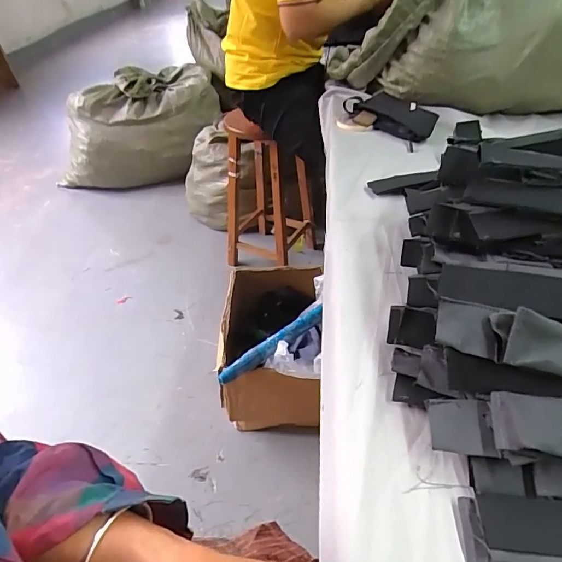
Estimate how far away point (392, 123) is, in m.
0.887
